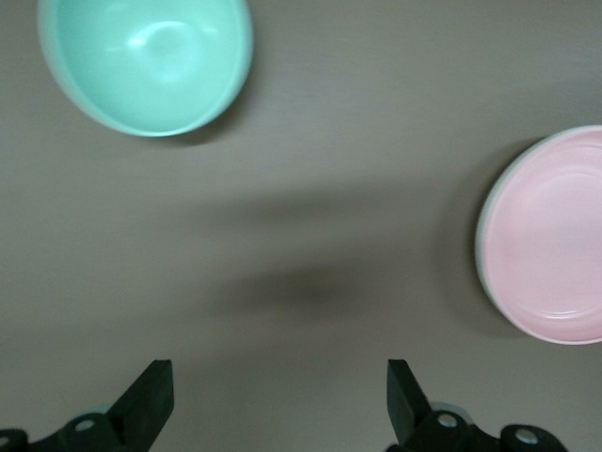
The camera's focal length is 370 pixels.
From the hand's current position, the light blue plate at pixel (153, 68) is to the left.
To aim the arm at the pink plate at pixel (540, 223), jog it 23 centimeters to the right and 5 centimeters up.
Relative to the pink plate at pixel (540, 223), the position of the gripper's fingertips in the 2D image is lower.
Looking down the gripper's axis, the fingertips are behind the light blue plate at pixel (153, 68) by 14 centimeters.
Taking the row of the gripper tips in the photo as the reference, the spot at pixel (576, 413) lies below it.
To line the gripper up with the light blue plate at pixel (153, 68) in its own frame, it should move 11 centimeters to the left and 18 centimeters up.
